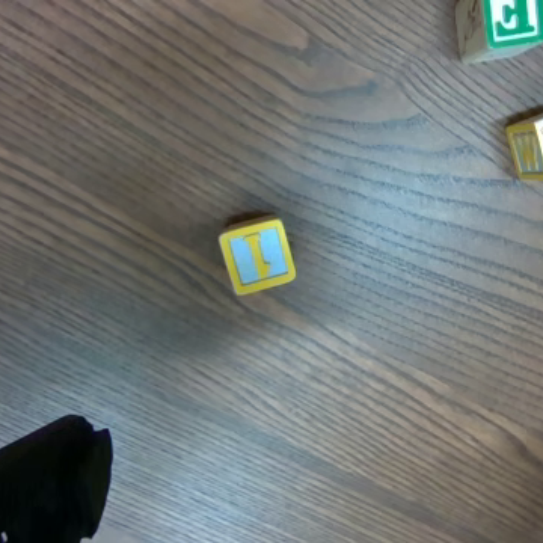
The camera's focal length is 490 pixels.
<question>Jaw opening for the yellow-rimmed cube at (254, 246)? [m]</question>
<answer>0.029 meters</answer>
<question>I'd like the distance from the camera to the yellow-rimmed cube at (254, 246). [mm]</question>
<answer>224 millimeters</answer>
